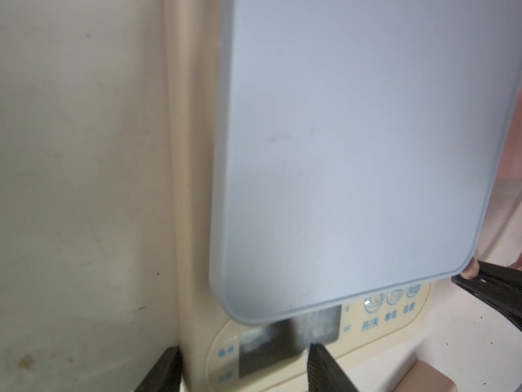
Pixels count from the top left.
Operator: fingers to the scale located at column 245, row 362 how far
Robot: 0.7 centimeters
